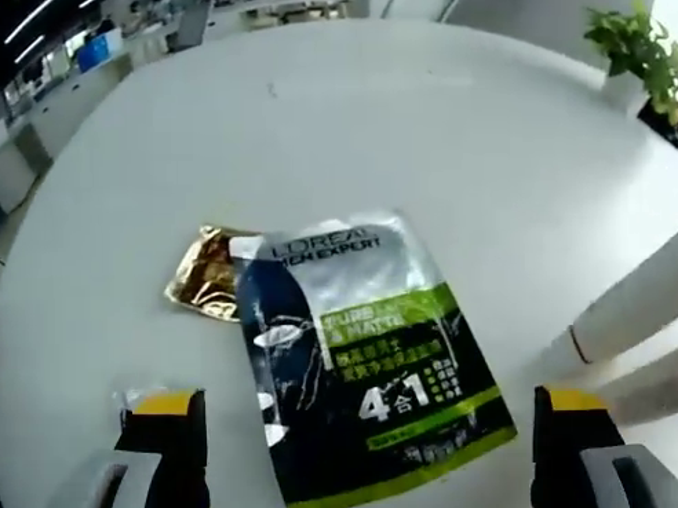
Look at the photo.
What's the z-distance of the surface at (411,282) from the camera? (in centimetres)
16.2cm
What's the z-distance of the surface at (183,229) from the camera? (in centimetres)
19.6cm
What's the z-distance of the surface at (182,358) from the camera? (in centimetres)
14.1cm
